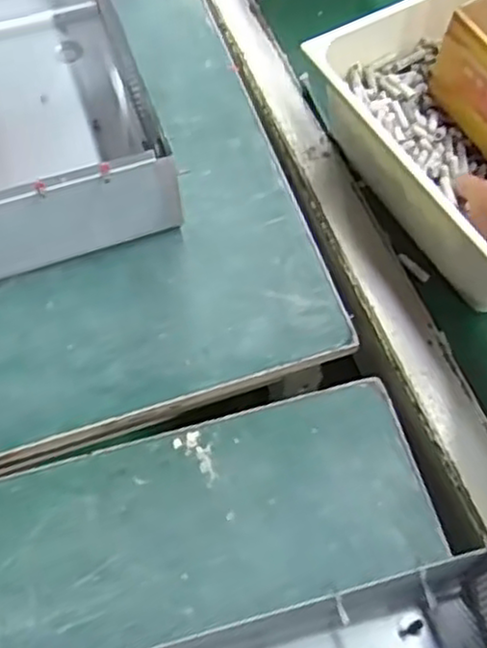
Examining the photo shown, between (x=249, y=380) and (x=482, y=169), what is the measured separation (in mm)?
278

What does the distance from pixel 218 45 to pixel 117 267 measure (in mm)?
288

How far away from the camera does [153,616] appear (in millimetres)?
521

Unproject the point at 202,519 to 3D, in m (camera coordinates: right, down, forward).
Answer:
(-0.030, 0.142, 0.552)

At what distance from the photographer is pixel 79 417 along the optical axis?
23.12 inches

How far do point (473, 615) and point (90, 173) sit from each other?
41.4cm

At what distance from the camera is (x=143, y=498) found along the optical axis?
1.840 feet

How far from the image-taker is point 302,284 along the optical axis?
64.0 cm

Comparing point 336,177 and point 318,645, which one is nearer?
point 318,645

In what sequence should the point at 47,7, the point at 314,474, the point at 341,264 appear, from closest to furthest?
the point at 314,474 < the point at 341,264 < the point at 47,7

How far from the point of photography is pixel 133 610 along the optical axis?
0.53 m

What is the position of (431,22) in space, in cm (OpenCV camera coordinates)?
(17.9, -28.6, 66.8)

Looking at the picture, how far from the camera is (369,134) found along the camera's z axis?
592 mm

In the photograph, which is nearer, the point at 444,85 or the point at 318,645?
the point at 318,645

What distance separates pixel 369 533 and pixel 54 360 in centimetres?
28.0

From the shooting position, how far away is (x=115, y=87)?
28.92 inches

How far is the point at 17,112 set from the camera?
0.73m

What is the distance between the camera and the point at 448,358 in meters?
0.60

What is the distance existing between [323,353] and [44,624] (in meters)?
0.28

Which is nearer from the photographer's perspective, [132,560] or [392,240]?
[132,560]

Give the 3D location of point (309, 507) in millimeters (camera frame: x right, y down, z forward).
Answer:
(49, 134, 555)

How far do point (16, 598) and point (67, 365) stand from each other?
172 millimetres

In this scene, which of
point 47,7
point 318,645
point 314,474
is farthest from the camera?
point 47,7
